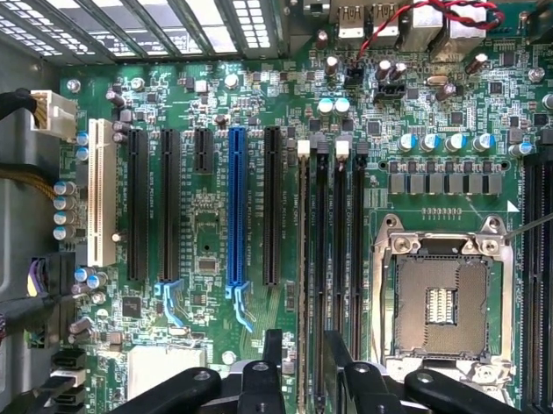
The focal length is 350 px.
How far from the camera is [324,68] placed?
0.663 ft

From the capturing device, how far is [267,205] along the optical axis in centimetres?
19.9

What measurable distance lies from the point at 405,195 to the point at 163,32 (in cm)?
15.7

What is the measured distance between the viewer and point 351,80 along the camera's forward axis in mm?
192

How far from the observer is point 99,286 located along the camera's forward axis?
0.208 m

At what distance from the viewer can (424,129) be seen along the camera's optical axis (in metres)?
0.196

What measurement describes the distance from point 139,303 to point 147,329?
0.016m

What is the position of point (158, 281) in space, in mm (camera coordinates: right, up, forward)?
(-69, -43, 200)

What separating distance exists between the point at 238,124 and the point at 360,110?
0.236ft

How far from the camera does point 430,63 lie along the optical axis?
0.196m

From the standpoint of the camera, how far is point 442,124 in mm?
195

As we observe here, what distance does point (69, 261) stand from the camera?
0.208m

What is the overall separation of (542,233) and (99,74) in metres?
0.276

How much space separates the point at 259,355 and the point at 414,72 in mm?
188

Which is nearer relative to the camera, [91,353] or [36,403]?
[36,403]

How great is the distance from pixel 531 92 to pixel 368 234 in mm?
120

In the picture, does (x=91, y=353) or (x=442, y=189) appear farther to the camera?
(x=91, y=353)

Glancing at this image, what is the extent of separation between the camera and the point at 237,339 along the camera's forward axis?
0.206m

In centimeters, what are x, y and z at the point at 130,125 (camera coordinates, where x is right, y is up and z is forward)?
(-8.9, 5.0, 21.1)

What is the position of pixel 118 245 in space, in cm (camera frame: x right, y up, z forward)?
(-9.7, -2.4, 21.1)
